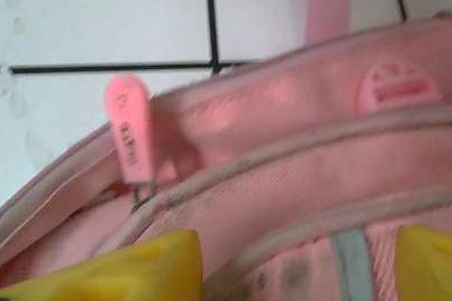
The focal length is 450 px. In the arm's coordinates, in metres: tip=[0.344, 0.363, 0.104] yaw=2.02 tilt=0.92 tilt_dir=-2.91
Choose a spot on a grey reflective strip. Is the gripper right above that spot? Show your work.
Grey reflective strip: at (348, 243)
Spot straight below the gripper: (279, 257)
Error right in the image ≈ 0.017 m
Error up in the image ≈ 0.004 m
Image right, in the arm's axes = (cos(yaw), sin(yaw)) = (cos(2.02), sin(2.02)) = (-0.434, 0.901)
Image up, in the arm's axes = (-sin(yaw), cos(yaw)) = (-0.901, -0.434)
Move = error right × image right + error up × image up = 0.017 × (-0.434, 0.901) + 0.004 × (-0.901, -0.434) = (-0.011, 0.014) m
Goal = tip + move = (0.344, 0.363) + (-0.011, 0.014) = (0.333, 0.377) m
Length of the move = √((-0.011)² + 0.014²) = 0.018 m
Lined up (within 0.02 m)? 0.018 < 0.02, so yes
